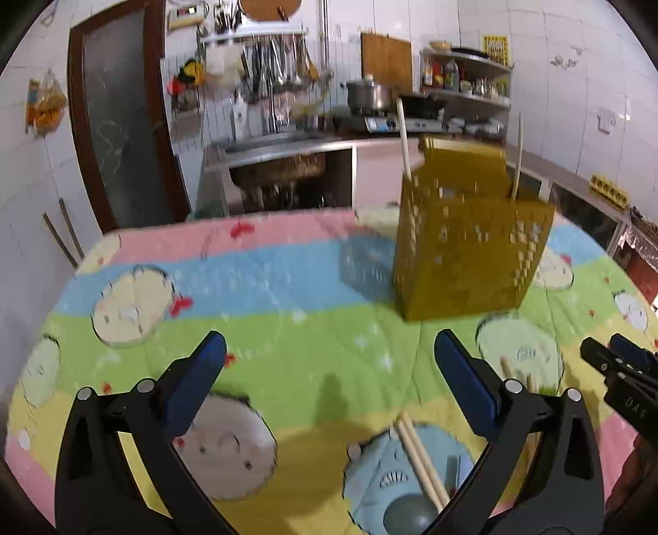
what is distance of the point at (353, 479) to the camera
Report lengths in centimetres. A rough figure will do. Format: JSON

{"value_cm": 13}

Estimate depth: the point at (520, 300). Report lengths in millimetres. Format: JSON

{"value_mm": 228}

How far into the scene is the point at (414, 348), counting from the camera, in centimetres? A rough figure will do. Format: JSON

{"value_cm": 21}

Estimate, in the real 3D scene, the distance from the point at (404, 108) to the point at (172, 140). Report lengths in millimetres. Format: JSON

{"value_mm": 1378}

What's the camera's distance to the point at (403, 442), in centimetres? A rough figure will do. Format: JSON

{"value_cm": 14}

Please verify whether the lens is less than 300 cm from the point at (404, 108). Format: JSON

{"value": true}

